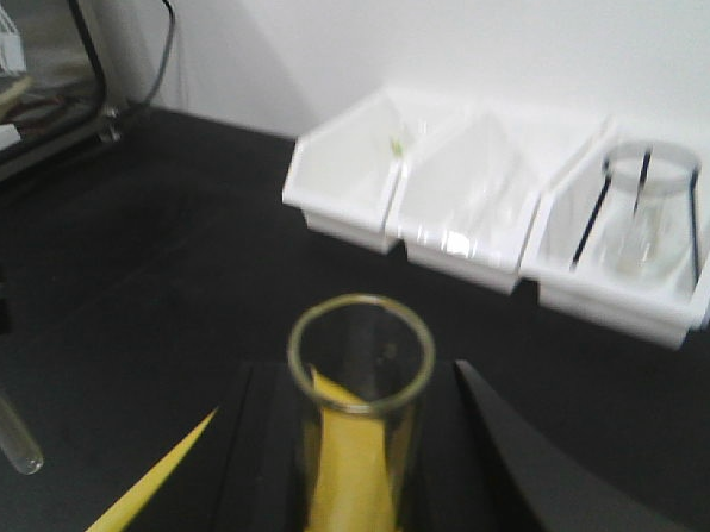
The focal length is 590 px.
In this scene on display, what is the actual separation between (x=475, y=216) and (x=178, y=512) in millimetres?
690

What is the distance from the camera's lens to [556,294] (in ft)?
1.916

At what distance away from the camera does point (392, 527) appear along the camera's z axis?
0.094m

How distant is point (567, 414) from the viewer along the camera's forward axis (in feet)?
1.631

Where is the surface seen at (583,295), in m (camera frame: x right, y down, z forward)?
(0.216, 0.028, 0.561)

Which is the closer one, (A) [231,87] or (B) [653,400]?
(B) [653,400]

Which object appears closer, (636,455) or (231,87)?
(636,455)

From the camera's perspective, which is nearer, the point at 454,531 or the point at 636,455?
the point at 454,531

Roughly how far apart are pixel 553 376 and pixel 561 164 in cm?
30.3

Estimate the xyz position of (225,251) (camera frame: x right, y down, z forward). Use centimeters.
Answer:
(-16.7, -1.9, 75.9)

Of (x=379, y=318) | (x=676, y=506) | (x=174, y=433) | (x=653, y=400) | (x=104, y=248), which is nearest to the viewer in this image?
(x=379, y=318)

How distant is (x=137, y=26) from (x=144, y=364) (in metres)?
0.785

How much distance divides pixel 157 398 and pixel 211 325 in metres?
0.103

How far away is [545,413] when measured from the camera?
0.501m

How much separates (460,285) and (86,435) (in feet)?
1.307

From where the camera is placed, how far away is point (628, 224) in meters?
0.585

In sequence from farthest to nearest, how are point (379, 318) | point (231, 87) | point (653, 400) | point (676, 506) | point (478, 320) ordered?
point (231, 87) → point (478, 320) → point (653, 400) → point (676, 506) → point (379, 318)

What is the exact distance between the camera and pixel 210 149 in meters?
1.028

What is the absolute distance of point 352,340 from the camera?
4.19 inches

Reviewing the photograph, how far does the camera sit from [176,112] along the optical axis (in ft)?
3.923

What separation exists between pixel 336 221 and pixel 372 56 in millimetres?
265

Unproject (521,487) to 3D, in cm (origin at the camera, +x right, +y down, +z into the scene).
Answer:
(2.0, 2.7, 7.4)

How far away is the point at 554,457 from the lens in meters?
0.083
